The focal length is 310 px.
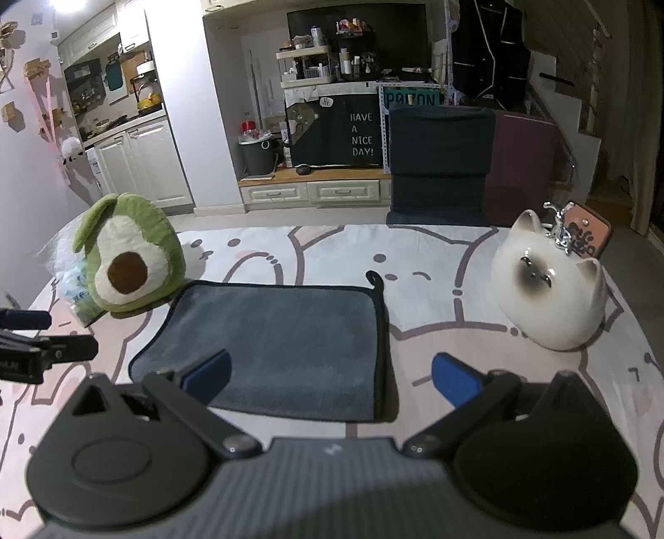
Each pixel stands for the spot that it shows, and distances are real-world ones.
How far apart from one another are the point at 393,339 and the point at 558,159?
210.1 centimetres

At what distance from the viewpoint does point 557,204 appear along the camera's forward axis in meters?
1.816

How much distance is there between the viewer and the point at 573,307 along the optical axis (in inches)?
10.22

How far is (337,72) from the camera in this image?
1711 mm

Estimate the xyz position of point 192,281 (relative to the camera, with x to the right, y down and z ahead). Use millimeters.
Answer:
(-212, 16, 439)

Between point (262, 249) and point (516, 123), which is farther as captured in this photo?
point (516, 123)

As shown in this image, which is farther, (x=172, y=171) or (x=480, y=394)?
(x=172, y=171)

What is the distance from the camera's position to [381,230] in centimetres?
52.7

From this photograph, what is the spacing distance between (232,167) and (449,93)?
4.994ft

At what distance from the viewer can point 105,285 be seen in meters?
0.385

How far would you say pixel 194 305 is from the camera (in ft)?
1.349

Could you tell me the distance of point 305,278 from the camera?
1.478ft

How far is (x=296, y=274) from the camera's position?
0.460 metres

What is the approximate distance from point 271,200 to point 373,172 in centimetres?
75.2

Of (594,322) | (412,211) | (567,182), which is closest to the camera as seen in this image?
(594,322)

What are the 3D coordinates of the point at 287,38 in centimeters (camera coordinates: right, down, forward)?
(-32.1, -168.7, 178.8)

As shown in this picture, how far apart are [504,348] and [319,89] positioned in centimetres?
189.5

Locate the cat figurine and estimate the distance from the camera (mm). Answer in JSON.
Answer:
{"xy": [550, 291], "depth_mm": 277}
